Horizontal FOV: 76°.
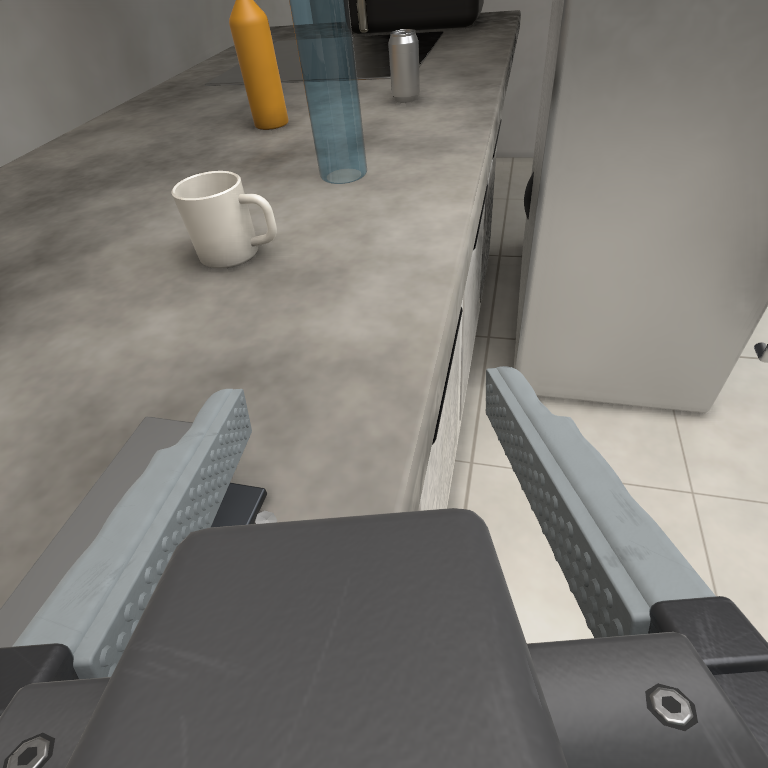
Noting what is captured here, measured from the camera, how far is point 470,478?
1445mm

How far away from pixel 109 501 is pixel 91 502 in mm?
11

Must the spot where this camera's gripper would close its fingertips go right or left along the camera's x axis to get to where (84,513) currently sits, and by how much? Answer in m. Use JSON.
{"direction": "left", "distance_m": 0.164}

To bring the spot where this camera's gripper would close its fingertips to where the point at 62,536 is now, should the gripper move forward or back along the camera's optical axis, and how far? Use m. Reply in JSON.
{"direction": "forward", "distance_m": 0.101}

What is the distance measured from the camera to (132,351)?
1.666ft

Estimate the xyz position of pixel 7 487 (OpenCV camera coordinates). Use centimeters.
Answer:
(-30.1, 8.3, 39.5)

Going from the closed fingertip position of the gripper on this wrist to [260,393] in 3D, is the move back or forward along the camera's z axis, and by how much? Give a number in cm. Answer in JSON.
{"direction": "forward", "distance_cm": 27.8}

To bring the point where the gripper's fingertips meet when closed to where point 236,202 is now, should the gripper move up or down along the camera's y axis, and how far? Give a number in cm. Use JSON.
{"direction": "up", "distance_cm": 21.5}

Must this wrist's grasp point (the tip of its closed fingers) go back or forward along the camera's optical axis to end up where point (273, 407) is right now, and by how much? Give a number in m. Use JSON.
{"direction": "forward", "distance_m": 0.264}

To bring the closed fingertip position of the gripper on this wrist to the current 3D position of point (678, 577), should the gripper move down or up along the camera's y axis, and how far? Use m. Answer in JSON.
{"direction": "down", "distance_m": 0.025}

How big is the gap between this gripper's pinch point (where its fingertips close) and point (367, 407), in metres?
0.255

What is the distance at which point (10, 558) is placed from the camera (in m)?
0.349

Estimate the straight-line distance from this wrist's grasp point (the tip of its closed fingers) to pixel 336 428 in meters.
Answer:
0.244

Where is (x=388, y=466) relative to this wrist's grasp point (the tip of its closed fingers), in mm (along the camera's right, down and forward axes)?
(9, 57, 208)

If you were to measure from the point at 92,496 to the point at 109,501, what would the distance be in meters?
0.013

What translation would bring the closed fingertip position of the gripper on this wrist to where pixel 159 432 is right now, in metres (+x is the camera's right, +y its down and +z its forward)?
(-0.139, 0.026, 0.150)

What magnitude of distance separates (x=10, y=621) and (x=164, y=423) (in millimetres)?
129

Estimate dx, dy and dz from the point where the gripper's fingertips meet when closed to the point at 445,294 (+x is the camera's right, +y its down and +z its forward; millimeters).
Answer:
(72, -102, 363)

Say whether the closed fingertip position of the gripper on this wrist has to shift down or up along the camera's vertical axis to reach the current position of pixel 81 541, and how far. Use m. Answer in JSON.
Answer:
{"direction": "down", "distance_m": 0.079}

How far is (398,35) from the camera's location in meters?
0.958
